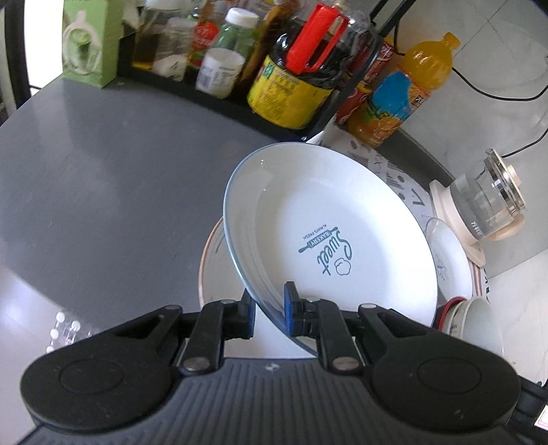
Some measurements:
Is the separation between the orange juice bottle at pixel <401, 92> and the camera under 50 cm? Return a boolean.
true
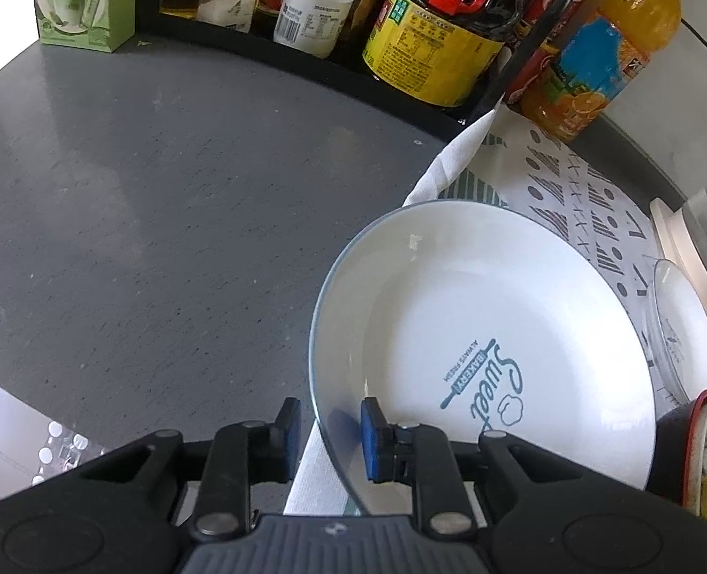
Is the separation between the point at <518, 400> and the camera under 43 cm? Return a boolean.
true
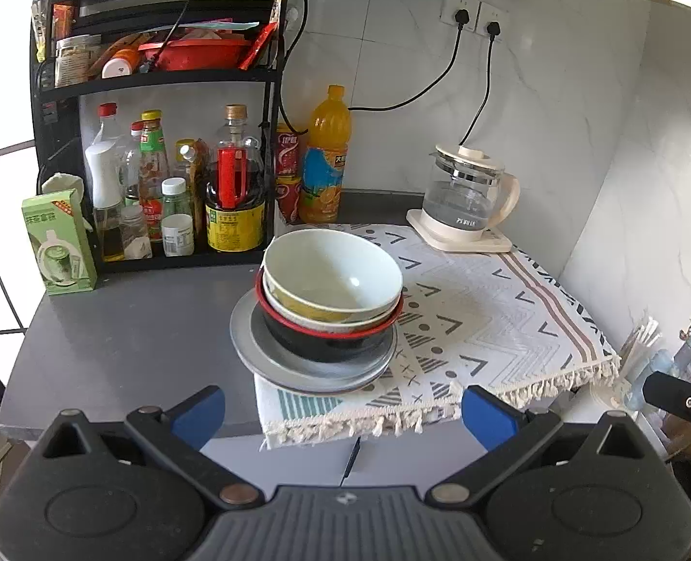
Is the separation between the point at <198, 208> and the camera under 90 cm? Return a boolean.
true
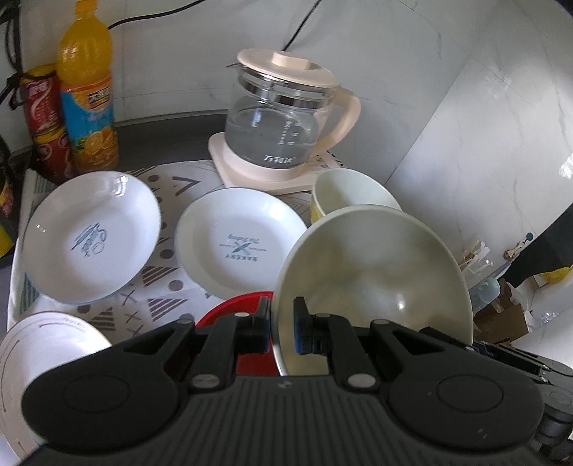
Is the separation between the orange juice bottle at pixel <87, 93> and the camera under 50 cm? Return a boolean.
true
